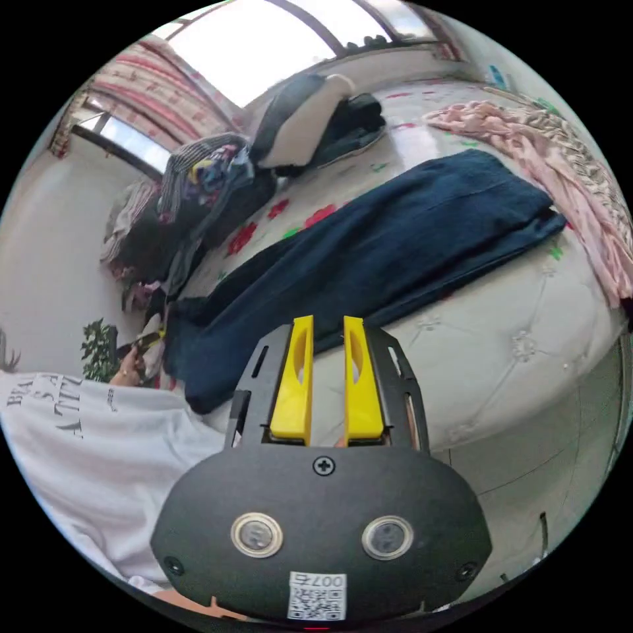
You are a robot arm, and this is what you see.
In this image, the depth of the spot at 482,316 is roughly 0.161 m.
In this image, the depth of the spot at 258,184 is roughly 0.515 m.
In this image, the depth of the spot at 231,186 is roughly 0.487 m.
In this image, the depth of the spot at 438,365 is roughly 0.175 m.
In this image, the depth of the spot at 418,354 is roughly 0.191 m.
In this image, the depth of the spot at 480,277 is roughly 0.172 m.
